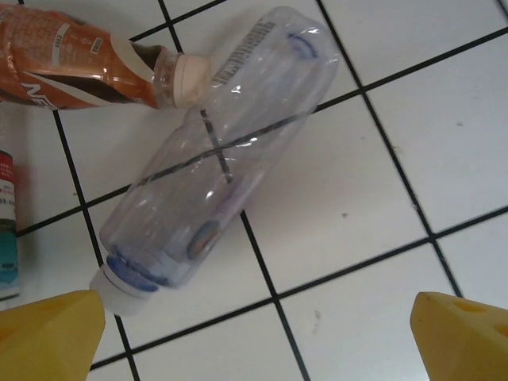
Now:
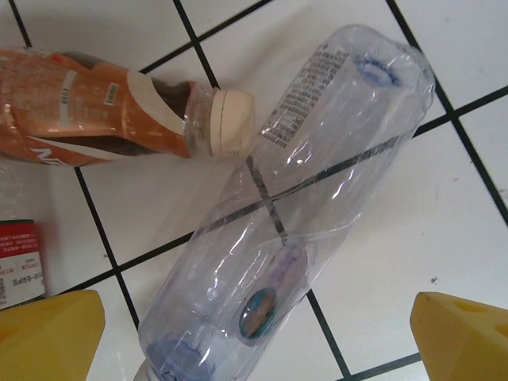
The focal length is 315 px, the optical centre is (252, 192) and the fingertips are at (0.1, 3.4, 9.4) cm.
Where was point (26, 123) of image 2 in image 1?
[23, 60]
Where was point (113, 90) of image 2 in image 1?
[98, 42]
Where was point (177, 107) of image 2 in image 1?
[149, 62]
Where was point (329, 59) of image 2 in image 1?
[262, 27]
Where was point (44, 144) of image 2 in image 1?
[35, 79]
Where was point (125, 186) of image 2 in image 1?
[99, 135]
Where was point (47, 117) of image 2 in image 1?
[41, 56]
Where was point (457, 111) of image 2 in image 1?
[365, 87]
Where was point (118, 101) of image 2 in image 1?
[102, 52]
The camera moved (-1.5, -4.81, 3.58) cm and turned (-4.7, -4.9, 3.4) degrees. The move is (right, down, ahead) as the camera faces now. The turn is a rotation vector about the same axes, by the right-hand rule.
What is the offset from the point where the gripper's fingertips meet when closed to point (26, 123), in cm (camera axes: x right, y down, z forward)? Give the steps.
Match in image 1: (23, 60)
Lens distortion: small
Without the rotation = (23, 60) rotated by (4.7, 4.9, -3.4) degrees = (47, 50)
Parallax in y = 50 - 123 = -73 px
Pixels from centre = 50 - 192 = -142 px
Depth = (focal length * move down - pixels from centre * move ahead) / parallax = (315 * (-4.81) - (-142) * 3.58) / (-73) = (-1515.15 - (-508.36)) / (-73) = -1006.79 / (-73) = 13.8 cm
Right of the camera = (x - centre x) * depth / focal length = (26 - 252) * 13.8 / 315 = -9.9 cm
Down from the camera = (y - centre y) * depth / focal length = (123 - 192) * 13.8 / 315 = -3.0 cm
From the fingertips = (right, down, depth) - fingertips = (-9.9, -3.0, 13.8) - (0.1, 3.4, 9.4) = (-10.0, -6.4, 4.4) cm
Would closing now pinch that exact spot? no
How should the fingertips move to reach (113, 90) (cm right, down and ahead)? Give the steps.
Match in image 1: (98, 42)
Lens distortion: small
Without the rotation = (98, 42) rotated by (4.7, 4.9, -3.4) degrees = (115, 24)
Parallax in y = 24 - 90 = -66 px
Pixels from centre = 24 - 192 = -168 px
Depth = (focal length * move down - pixels from centre * move ahead) / parallax = (315 * (-4.81) - (-168) * 3.58) / (-66) = (-1515.15 - (-601.44)) / (-66) = -913.71 / (-66) = 13.8 cm
Right of the camera = (x - centre x) * depth / focal length = (113 - 252) * 13.8 / 315 = -6.1 cm
Down from the camera = (y - centre y) * depth / focal length = (90 - 192) * 13.8 / 315 = -4.5 cm
From the fingertips = (right, down, depth) - fingertips = (-6.1, -4.5, 13.8) - (0.1, 3.4, 9.4) = (-6.2, -7.9, 4.4) cm
Would closing now pinch that exact spot? no
